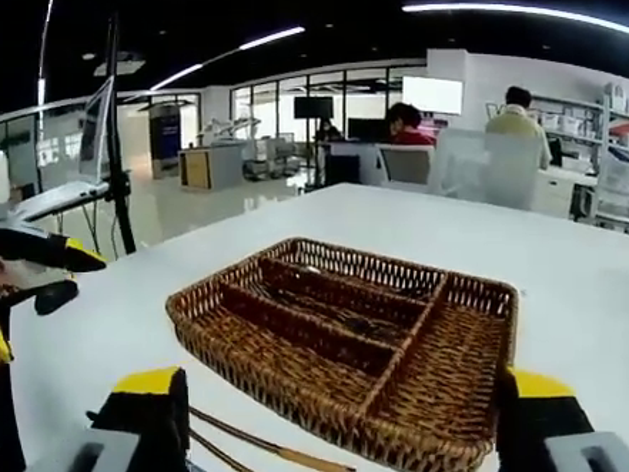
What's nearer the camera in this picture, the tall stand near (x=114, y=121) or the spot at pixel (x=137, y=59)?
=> tall stand near (x=114, y=121)
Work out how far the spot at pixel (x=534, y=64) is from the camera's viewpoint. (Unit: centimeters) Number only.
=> 326.0
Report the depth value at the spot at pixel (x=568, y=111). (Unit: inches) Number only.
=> 121.3
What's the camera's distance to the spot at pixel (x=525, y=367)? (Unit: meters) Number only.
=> 0.249
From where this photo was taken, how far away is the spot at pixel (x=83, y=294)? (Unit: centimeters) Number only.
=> 41.6
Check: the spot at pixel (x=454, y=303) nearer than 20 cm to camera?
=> No.
